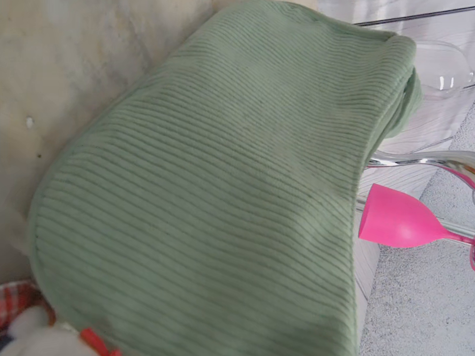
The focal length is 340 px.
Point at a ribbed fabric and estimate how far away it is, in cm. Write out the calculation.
Position in the image: (193, 215)
Opposite edges: (39, 186), (352, 242)
Span in the image = √((352 - 39)² + (242 - 186)²) = 318 px
Physical span ≈ 12.7 cm
Depth = focal length · physical span / span in the image = 340 · 12.7 / 318 = 13.6 cm
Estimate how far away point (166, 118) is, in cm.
15.2
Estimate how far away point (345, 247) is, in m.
0.137
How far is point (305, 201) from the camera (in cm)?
14.1
